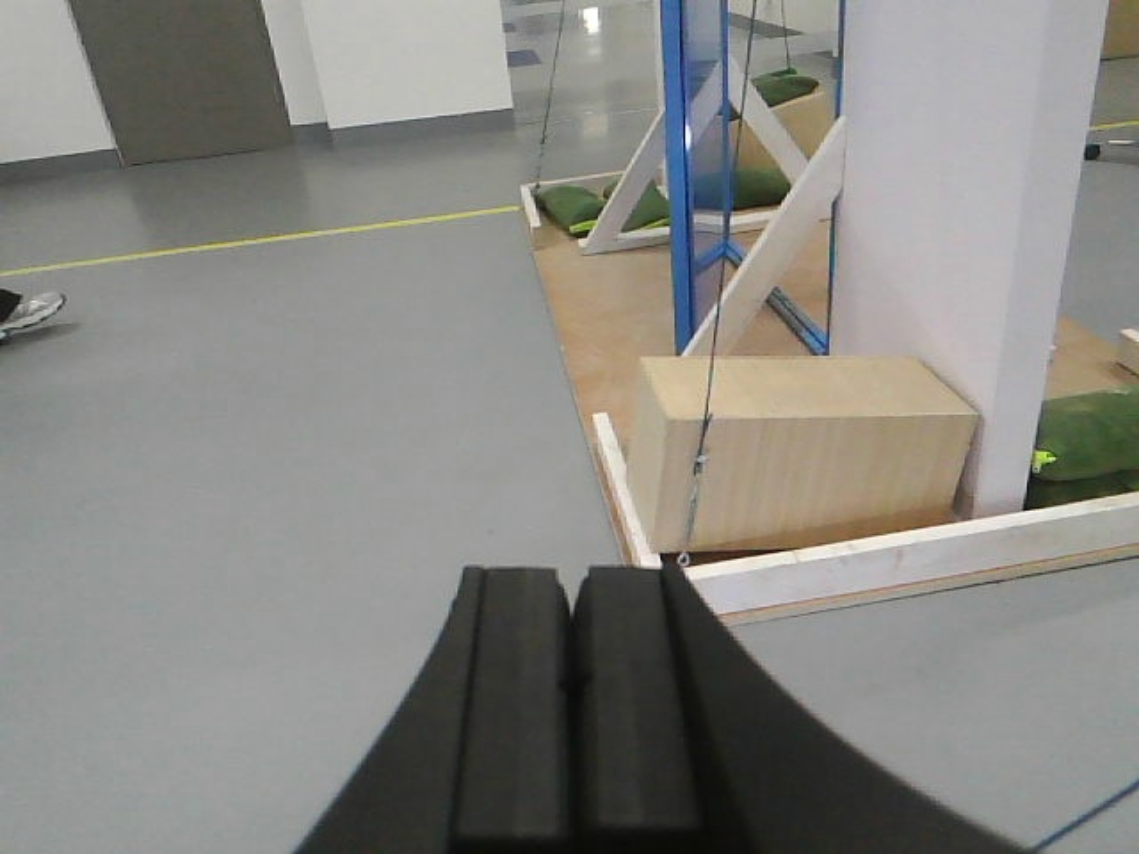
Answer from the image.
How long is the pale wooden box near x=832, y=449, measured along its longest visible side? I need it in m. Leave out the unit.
0.526
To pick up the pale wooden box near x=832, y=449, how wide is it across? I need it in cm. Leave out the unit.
30.4
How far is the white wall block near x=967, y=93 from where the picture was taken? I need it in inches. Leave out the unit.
49.6
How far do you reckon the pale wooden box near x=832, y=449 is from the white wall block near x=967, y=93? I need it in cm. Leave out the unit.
54.5
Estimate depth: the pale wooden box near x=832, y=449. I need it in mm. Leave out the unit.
1342
